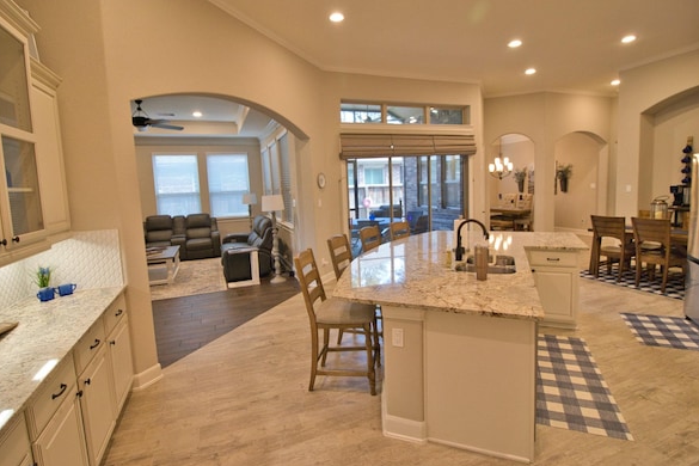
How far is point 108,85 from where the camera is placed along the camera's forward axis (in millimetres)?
2702

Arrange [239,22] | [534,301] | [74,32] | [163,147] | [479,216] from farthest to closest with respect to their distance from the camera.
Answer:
[163,147]
[479,216]
[239,22]
[74,32]
[534,301]

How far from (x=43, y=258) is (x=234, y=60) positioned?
2.40 meters

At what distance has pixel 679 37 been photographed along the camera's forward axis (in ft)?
15.9

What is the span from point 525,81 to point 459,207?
265 cm

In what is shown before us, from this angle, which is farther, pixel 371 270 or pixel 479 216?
pixel 479 216

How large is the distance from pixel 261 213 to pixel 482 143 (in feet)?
19.6

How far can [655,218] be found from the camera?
16.4 ft

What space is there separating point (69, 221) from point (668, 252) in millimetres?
6168

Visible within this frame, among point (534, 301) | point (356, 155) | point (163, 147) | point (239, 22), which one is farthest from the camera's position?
point (163, 147)

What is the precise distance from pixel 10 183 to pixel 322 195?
381 cm

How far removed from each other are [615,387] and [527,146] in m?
9.27

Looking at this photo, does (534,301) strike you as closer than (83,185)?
Yes

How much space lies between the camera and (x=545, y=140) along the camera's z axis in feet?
24.0

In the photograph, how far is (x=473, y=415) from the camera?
205cm

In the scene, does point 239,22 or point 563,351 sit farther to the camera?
point 239,22

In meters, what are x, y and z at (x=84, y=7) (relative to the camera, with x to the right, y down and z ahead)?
(-1.84, -1.57, 2.60)

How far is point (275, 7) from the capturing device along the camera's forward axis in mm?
3739

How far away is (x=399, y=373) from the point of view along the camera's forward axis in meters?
2.19

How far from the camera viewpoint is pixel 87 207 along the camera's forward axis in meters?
2.76

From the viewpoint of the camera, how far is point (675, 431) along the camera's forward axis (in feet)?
6.99

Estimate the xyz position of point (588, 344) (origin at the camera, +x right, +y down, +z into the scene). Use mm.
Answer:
(2151, 1002, 3253)

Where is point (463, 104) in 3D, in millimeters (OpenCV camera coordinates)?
(2097, -2368, 6664)
